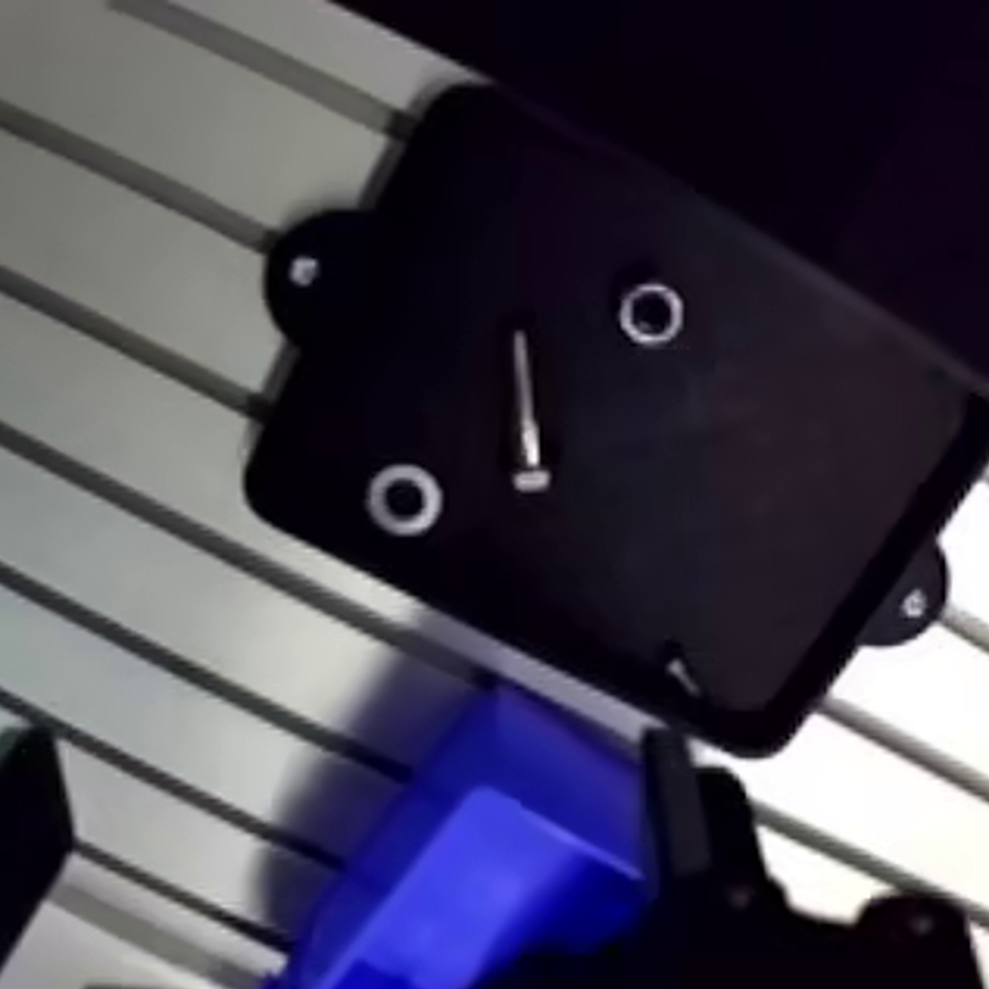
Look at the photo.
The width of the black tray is 15.0 cm.
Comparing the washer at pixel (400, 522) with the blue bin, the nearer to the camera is the washer.
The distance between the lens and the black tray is 36.9 cm.
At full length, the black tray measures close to 22.1 cm.
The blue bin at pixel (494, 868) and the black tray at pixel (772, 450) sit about 18.8 cm from each other.
